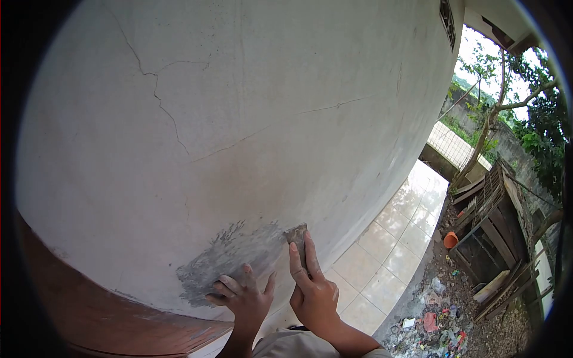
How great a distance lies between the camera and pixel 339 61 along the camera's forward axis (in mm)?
142

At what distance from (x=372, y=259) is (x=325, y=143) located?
1857 mm

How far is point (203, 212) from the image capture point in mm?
138

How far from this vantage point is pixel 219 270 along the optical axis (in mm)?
221

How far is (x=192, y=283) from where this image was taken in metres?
0.190

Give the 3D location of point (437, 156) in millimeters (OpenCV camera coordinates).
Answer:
(3836, -727, 3854)

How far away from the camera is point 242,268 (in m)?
0.265

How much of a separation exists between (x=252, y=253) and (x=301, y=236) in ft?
0.298

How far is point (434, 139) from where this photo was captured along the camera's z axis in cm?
402.9

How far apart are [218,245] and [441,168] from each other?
207.92 inches

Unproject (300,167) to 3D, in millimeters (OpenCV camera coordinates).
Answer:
(5, -18, 211)

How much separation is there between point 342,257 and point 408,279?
80.9 cm

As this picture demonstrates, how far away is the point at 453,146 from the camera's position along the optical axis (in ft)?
12.092

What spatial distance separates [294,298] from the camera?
269 mm

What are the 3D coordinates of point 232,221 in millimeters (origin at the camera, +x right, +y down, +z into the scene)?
(-66, 40, 180)

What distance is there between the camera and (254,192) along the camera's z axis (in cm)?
17.7
